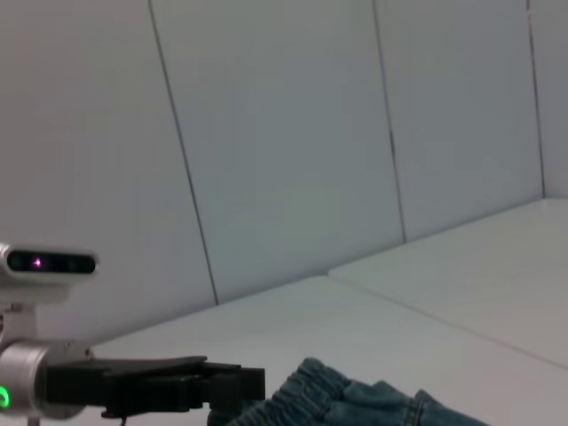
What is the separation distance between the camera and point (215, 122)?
0.837 metres

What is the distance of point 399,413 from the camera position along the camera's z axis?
43.5 cm

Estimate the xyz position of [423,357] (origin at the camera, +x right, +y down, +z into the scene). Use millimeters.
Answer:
(148, 158, 596)

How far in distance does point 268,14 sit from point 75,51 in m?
0.294

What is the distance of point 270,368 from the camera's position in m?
0.628

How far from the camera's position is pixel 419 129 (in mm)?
1003

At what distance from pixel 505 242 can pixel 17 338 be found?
787mm

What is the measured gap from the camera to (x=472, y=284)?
77.5cm

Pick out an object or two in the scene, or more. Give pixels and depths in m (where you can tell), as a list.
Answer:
- shorts (355,399)
- pale panelled wall (293,132): 0.896 m

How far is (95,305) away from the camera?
80.0 centimetres

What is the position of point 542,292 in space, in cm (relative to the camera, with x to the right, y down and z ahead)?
(33.2, 10.2, 71.1)

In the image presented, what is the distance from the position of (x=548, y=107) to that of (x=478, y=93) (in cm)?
16.5

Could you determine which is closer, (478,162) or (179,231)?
(179,231)

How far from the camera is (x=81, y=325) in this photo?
796mm

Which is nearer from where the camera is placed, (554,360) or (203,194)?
(554,360)

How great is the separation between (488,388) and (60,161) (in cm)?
60.8

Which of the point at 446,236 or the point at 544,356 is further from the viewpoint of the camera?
the point at 446,236

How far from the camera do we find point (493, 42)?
1.046 m
